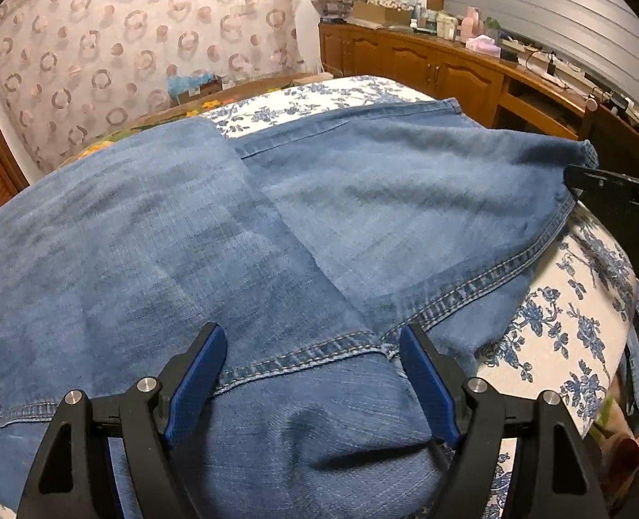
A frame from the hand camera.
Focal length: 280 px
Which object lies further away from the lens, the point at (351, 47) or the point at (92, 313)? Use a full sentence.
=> Between the point at (351, 47) and the point at (92, 313), the more distant from the lens is the point at (351, 47).
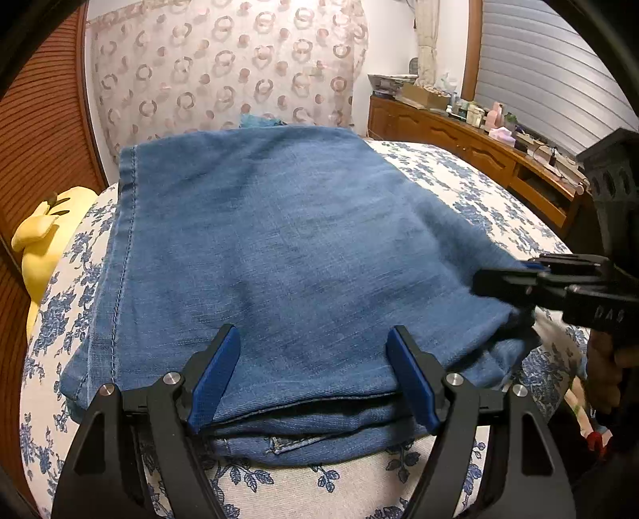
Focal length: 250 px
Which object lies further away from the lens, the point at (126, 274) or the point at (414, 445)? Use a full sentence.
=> Between the point at (126, 274) and the point at (414, 445), the more distant from the lens is the point at (126, 274).
